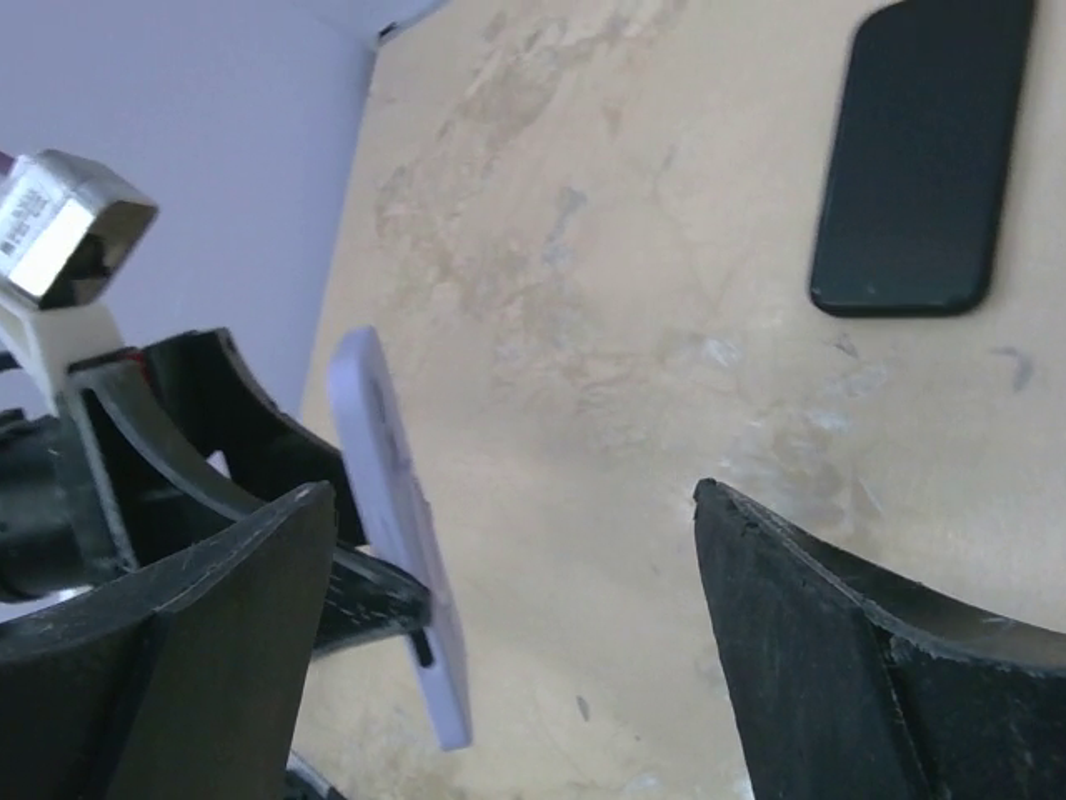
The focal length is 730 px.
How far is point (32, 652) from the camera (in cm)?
6.3
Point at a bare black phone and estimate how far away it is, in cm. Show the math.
Position in the image: (930, 150)
Edges: (833, 141), (1006, 170)
Span in the image = sqrt((1006 - 833)^2 + (170 - 141)^2) = 175 px
Actual span: about 7.7 cm
Distance from the camera = focal length * actual span / span in the image = 730 * 7.7 / 175 = 32.1 cm
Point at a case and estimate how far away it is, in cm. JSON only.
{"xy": [402, 519], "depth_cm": 23.2}
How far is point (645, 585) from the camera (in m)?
0.388
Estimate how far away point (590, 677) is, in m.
0.402
